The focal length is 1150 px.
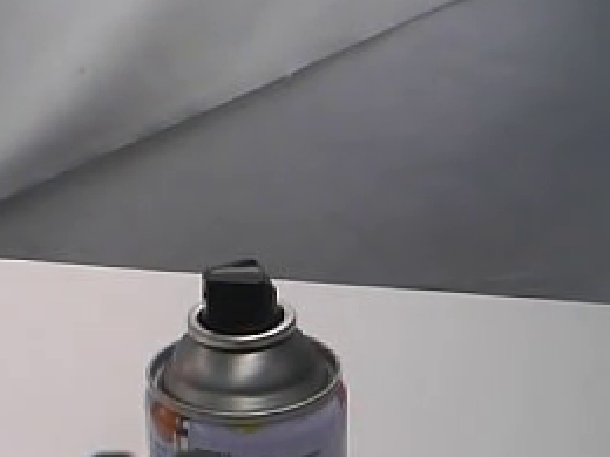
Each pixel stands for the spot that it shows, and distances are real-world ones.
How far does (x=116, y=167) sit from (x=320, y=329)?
0.393 meters

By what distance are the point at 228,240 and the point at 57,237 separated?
0.517ft

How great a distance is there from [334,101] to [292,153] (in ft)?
0.183

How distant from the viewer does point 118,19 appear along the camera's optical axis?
93.6 centimetres

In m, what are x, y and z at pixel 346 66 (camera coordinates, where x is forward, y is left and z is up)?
(0.966, -0.032, 0.132)

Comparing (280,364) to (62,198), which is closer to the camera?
(280,364)

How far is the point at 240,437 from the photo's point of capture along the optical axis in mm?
319

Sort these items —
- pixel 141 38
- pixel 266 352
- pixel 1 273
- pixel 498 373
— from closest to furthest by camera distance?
pixel 266 352 → pixel 498 373 → pixel 1 273 → pixel 141 38

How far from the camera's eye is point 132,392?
1.958 feet

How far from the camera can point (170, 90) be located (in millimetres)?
965

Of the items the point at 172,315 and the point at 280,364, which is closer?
the point at 280,364

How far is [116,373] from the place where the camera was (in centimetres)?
61.6

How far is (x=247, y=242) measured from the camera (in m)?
1.019

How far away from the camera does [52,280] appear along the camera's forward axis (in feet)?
2.415

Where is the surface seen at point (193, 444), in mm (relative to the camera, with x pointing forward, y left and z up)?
(322, 31, -61)

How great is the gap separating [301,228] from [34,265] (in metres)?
0.312

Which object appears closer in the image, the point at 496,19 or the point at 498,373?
the point at 498,373

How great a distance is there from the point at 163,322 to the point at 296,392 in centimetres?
36.0

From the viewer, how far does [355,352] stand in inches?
25.23

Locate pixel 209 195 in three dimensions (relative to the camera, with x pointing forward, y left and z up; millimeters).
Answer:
(1007, 82, 29)

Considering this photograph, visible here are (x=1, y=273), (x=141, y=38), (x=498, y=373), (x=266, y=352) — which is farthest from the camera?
(x=141, y=38)

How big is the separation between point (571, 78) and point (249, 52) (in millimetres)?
253

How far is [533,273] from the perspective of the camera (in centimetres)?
102.2
